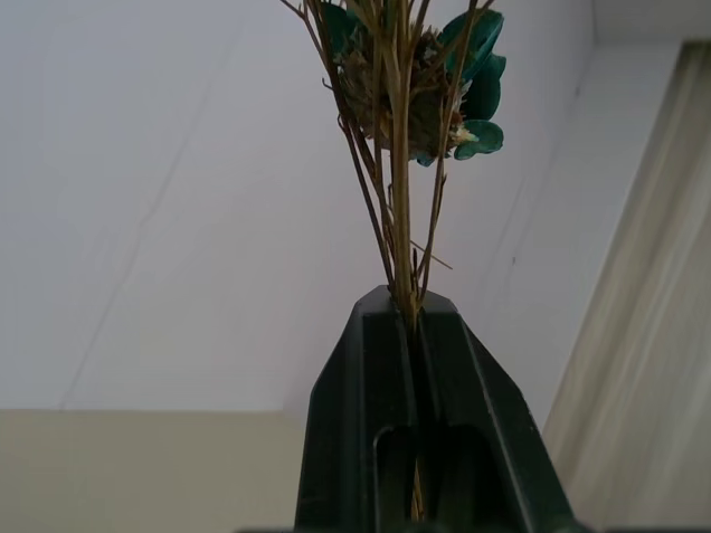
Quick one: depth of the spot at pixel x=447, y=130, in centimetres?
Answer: Approx. 9.6cm.
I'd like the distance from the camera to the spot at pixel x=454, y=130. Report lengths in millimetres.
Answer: Approx. 102mm.
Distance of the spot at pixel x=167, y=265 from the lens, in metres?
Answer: Approx. 0.564m.
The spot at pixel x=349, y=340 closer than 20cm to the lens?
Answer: Yes.
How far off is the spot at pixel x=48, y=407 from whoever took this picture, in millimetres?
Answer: Approx. 497mm.
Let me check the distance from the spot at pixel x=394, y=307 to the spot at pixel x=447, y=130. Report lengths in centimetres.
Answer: Approx. 4.4cm.
